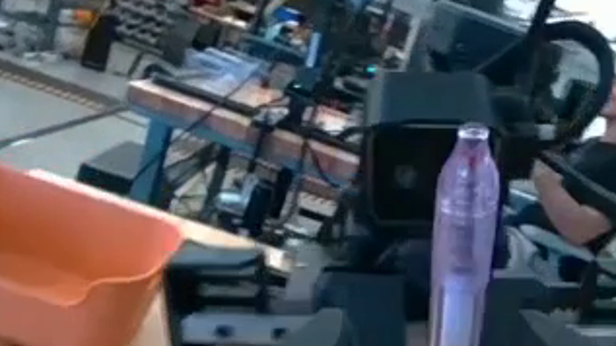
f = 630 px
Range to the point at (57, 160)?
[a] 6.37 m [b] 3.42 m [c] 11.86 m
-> b
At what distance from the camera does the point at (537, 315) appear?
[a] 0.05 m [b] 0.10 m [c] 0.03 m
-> b
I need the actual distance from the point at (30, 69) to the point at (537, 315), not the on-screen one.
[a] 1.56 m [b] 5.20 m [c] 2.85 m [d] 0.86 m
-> b
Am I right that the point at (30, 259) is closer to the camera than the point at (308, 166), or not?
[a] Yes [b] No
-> a
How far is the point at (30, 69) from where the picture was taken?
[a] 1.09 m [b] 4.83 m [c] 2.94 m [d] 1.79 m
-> b
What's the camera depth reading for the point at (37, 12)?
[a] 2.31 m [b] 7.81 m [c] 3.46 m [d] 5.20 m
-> d
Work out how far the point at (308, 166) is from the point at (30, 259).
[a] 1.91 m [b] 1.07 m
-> b
